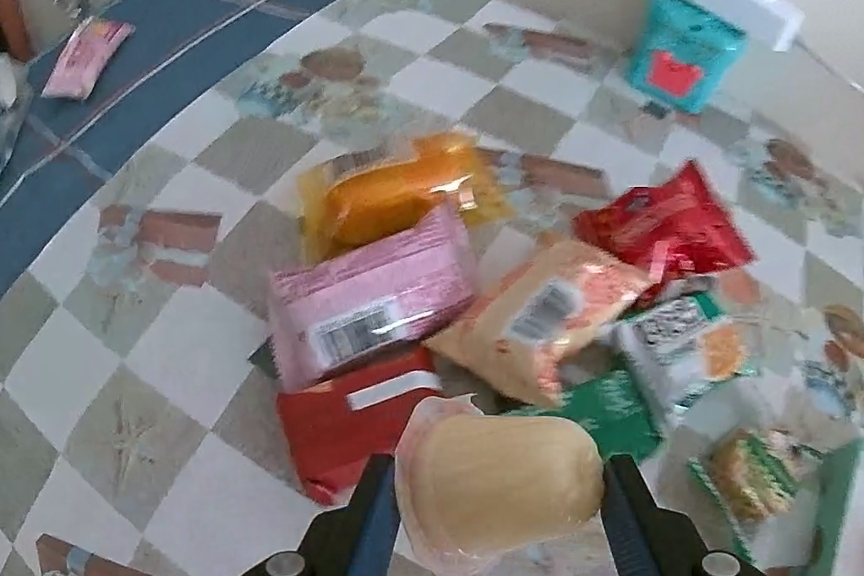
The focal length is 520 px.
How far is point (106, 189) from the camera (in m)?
0.258
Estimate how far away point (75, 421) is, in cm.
19.5
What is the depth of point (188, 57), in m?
0.327
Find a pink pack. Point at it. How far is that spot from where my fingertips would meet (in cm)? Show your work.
Where the fingertips would meet: at (495, 469), depth ≈ 13.1 cm
Pink pack: at (397, 289), depth ≈ 22.1 cm
Ahead = object depth − fingertip depth = 22.1 − 13.1 = 9.0 cm
Right of the fingertips ≈ -4.2 cm
Down from the fingertips ≈ -5.4 cm
Total distance = √(ahead² + right² + down²) = √(9.0² + (-4.2)² + (-5.4)²) = 11.3 cm
